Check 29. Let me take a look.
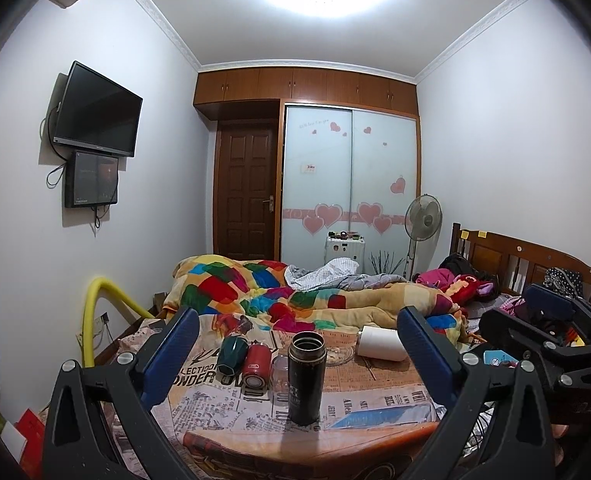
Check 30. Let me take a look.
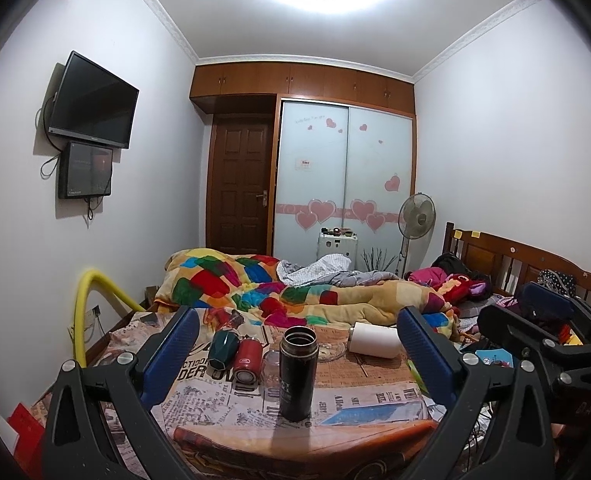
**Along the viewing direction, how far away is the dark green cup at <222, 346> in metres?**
Close to 0.50m.

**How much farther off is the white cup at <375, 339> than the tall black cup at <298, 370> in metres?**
About 0.20m.

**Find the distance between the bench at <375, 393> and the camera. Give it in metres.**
I'd say 0.42m.

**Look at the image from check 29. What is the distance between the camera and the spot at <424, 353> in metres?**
Close to 0.08m.

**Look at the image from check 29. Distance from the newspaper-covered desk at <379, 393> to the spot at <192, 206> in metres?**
Estimated: 2.63m.

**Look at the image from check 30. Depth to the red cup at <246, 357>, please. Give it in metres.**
Depth: 0.47m.

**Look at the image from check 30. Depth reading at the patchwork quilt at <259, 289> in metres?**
The patchwork quilt at <259, 289> sits about 1.13m away.

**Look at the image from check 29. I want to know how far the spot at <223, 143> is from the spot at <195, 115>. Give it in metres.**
About 0.64m apart.

